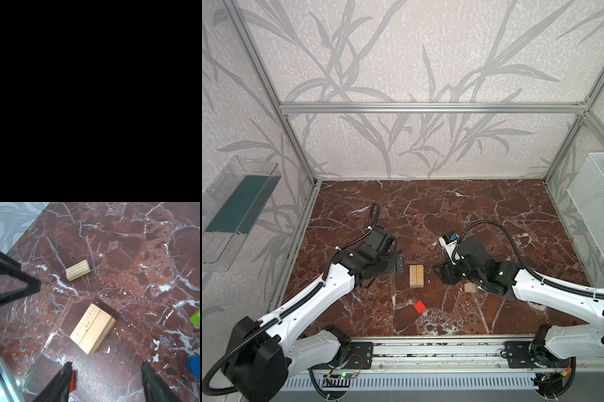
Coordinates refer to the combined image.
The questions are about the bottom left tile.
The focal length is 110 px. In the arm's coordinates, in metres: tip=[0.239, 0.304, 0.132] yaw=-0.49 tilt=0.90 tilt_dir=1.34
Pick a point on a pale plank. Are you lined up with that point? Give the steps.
Pale plank: at (77, 269)
Where the gripper would land, going straight down: (125, 359)
Gap right in the picture ~ -0.104 m
Gap up in the picture ~ 0.193 m
Picture right, in the arm's axes = (cos(yaw), sin(yaw)) = (cos(-0.49), sin(-0.49)) = (0.882, -0.471)
Picture up, in the arm's axes = (-sin(yaw), cos(yaw)) = (0.471, 0.882)
Move = gap right * picture right + gap up * picture up = -0.104 * (0.882, -0.471) + 0.193 * (0.471, 0.882) = (-0.001, 0.219) m
New position = tip + move = (0.239, 0.304) + (-0.001, 0.219) = (0.238, 0.523) m
Length of the move = sqrt((-0.001)**2 + 0.219**2) = 0.219 m
Lined up (within 0.02 m)? 0.219 >= 0.02, so no
